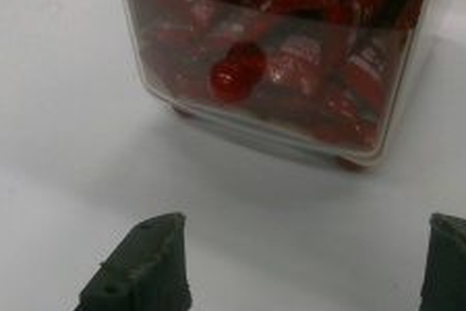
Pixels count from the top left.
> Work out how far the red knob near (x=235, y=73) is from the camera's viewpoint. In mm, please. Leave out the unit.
168
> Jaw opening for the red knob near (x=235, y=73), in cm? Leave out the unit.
1.7
